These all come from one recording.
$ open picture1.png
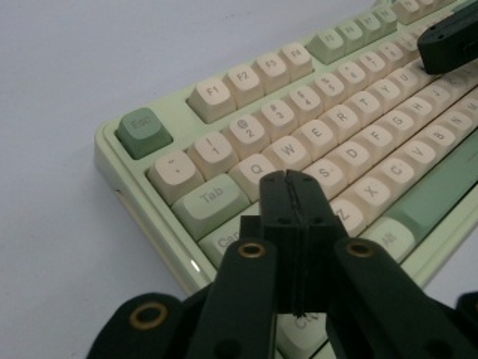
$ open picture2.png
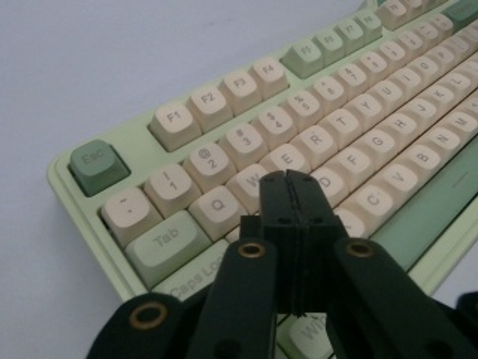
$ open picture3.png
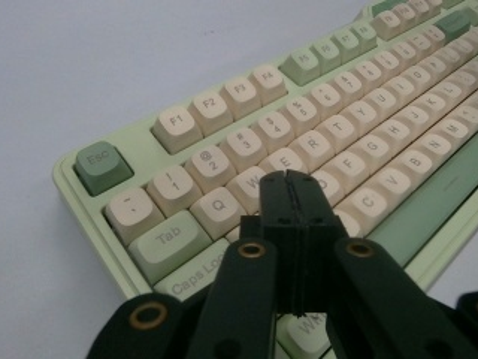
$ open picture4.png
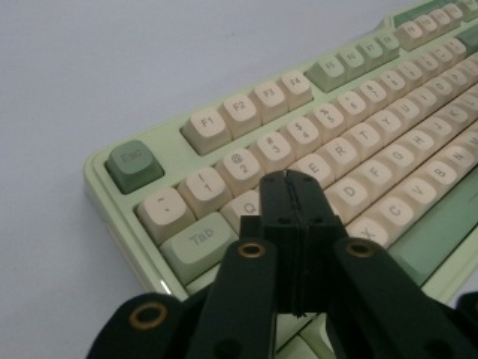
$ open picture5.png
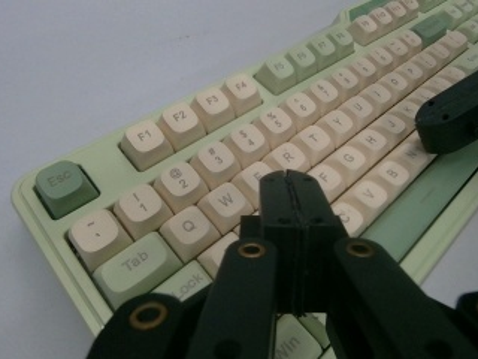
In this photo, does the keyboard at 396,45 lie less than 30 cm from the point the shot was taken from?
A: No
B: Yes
B
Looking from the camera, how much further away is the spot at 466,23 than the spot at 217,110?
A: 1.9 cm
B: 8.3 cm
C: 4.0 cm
B
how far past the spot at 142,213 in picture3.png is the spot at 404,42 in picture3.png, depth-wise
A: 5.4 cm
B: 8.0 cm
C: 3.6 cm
B
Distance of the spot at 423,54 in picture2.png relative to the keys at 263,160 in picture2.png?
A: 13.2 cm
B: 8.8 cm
A
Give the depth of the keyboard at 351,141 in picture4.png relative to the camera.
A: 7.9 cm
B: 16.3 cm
B
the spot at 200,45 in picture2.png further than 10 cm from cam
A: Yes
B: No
A
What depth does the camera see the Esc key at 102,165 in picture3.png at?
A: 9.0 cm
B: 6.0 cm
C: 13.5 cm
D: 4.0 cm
C
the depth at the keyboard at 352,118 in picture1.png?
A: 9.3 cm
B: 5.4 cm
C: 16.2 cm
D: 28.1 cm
C
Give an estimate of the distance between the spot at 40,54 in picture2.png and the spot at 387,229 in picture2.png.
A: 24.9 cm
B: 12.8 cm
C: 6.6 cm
A
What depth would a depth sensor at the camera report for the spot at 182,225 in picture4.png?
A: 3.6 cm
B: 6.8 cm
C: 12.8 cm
C
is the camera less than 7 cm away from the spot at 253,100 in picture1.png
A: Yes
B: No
B
